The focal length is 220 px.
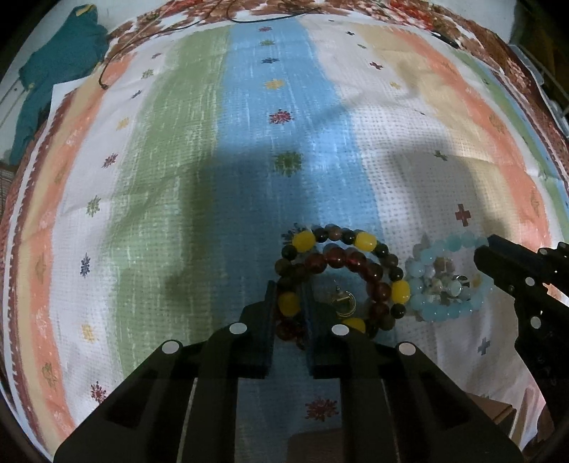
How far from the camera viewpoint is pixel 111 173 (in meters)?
0.16

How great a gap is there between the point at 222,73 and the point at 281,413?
332 millimetres

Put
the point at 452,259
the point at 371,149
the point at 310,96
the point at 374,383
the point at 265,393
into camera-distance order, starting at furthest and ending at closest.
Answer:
the point at 310,96, the point at 371,149, the point at 452,259, the point at 265,393, the point at 374,383

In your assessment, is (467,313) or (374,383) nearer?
(374,383)

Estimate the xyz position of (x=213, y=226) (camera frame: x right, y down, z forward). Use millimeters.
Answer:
(-52, -6, 144)

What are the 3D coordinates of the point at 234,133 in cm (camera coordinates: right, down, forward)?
(-4.6, -8.7, 17.0)

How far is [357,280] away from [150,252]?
0.14 m

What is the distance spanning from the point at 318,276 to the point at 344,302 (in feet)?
0.08

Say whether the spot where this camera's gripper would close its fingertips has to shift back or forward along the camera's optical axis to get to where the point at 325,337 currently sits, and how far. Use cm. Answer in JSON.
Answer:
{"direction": "back", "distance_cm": 5.8}

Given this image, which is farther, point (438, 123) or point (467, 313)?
point (438, 123)

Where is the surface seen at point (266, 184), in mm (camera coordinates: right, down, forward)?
(-16, -36, 153)

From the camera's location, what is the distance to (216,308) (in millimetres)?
127

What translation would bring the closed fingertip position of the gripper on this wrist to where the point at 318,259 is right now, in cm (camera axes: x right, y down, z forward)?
(1.9, -2.0, 0.1)

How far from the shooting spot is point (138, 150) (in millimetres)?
169

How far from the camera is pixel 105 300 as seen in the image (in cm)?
12.3

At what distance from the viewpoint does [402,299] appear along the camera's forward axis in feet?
0.39

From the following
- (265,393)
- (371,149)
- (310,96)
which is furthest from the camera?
(310,96)

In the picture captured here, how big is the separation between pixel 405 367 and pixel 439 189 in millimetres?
152

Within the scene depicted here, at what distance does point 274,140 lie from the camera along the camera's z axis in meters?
0.17

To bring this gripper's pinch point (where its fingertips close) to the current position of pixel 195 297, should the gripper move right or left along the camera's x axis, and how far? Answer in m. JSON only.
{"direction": "left", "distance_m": 0.060}

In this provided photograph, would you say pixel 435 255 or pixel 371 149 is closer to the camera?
pixel 435 255

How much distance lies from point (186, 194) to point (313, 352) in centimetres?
13.8

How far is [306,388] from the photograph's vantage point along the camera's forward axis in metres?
0.11

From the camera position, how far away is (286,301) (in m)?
0.12

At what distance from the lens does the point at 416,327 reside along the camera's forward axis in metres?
0.12

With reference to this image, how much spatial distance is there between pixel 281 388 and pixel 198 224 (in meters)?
0.12

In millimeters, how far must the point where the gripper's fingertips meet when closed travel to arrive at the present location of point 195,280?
61
